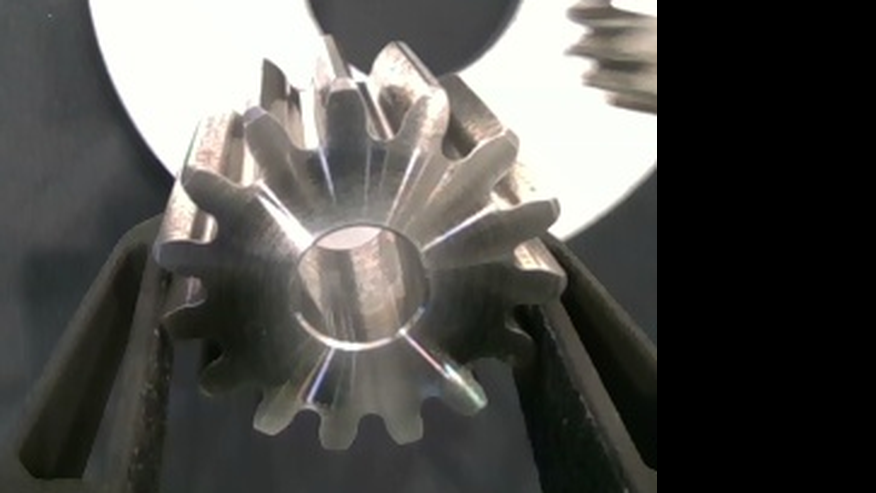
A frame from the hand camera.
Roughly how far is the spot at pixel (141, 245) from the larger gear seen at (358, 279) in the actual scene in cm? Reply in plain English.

It's about 3.1 cm.

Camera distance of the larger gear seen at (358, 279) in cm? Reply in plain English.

Estimated at 10.0 cm.

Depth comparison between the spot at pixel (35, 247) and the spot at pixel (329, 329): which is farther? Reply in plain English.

It's the spot at pixel (35, 247).

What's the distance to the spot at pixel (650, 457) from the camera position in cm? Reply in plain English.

It's roughly 9.0 cm from the lens.

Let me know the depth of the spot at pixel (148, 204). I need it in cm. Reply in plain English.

Its depth is about 18.2 cm.

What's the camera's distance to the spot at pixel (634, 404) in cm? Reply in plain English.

Somewhere near 9.4 cm.

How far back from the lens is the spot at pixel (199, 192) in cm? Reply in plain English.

Somewhere near 9.2 cm.

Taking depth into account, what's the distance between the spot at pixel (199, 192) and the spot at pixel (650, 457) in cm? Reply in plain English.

Close to 6.0 cm.

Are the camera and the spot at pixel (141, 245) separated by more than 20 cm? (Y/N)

N.

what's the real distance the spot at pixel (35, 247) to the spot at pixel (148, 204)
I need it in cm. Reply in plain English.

My estimate is 2.9 cm.

